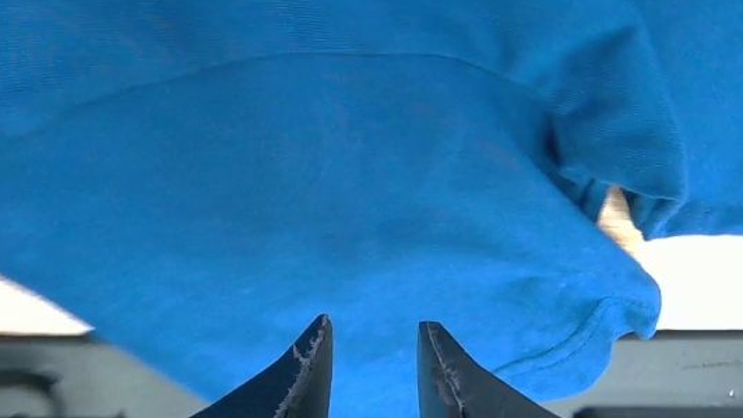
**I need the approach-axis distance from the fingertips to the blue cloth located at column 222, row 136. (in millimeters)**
37 mm

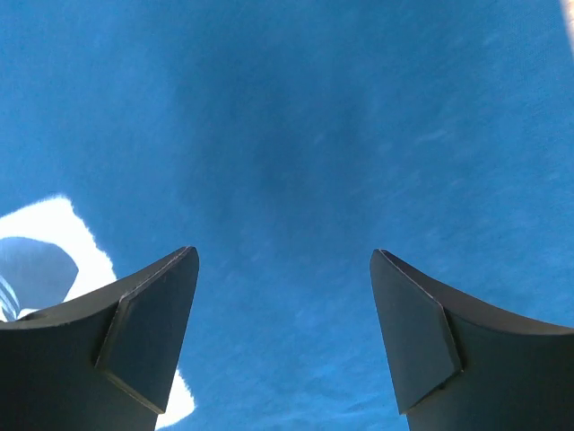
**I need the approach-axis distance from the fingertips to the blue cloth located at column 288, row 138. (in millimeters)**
62 mm

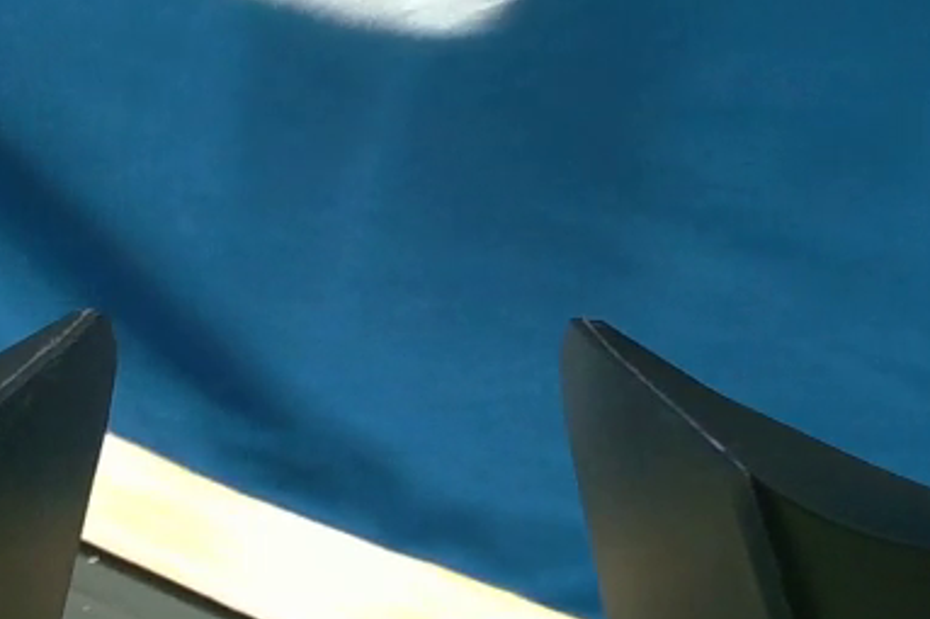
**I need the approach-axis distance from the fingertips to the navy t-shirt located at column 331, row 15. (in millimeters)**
66 mm

